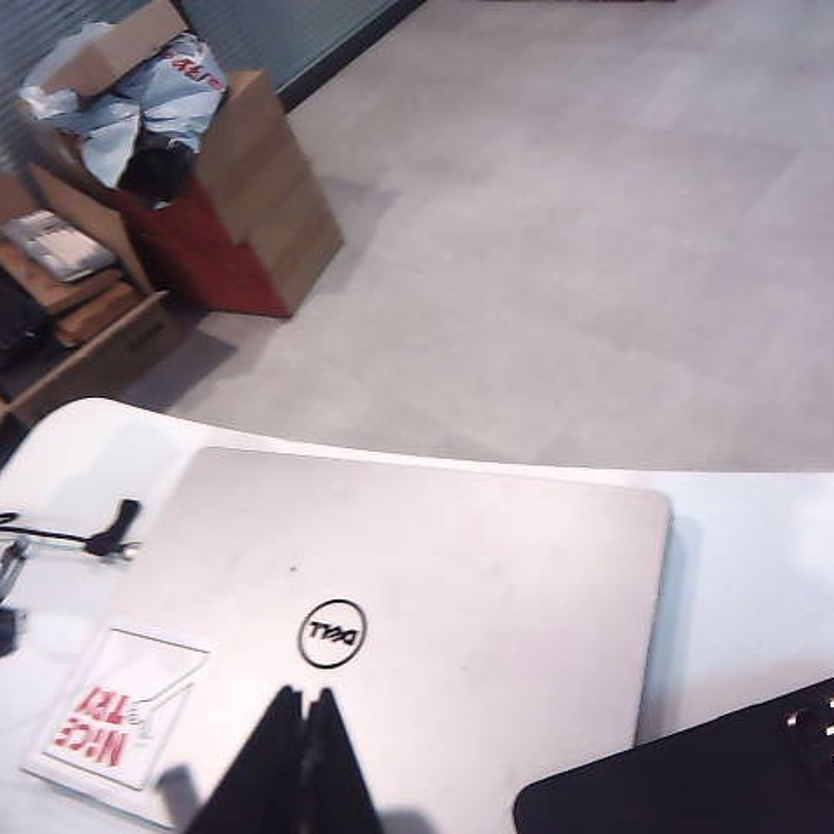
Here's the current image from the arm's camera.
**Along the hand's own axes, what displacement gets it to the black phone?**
right by 18.2 cm, then down by 20.3 cm, then forward by 14.1 cm

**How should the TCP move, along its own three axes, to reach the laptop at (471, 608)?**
right by 5.0 cm, then down by 22.1 cm, then forward by 23.8 cm

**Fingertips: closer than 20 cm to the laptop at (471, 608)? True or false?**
false

